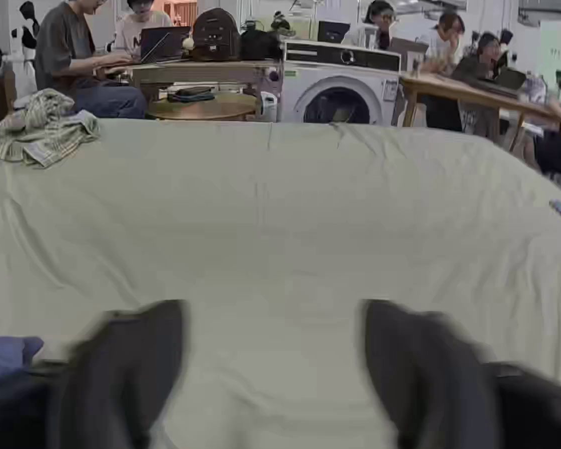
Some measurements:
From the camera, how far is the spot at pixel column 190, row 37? 1.083 m
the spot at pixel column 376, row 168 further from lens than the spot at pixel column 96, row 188 yep
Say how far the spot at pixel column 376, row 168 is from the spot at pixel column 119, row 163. 0.642 m
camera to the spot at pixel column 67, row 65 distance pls 1.002 m
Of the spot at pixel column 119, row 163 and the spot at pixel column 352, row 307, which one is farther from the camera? the spot at pixel column 119, row 163
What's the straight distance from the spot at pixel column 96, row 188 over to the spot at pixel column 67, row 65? 1.112 m
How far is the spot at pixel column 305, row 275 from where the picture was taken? 0.392 m
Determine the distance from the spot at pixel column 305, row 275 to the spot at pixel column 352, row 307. 0.079 m
